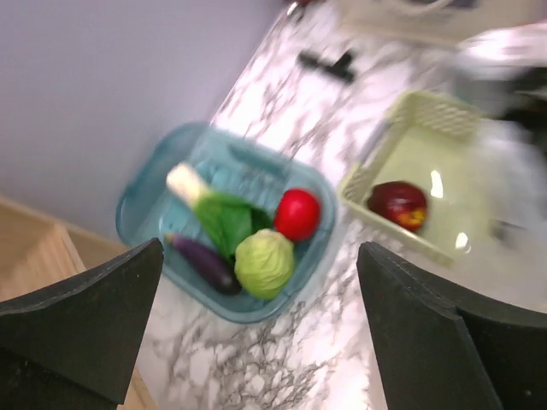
Prompt: After a horizontal flip of this photo, the gripper would be on which side of the eggplant: left or right?
Response: left

Prompt: Suppose I flip the picture like a mirror. Where does the tomato at 297,213 land relative to the eggplant: left or right?
Response: left

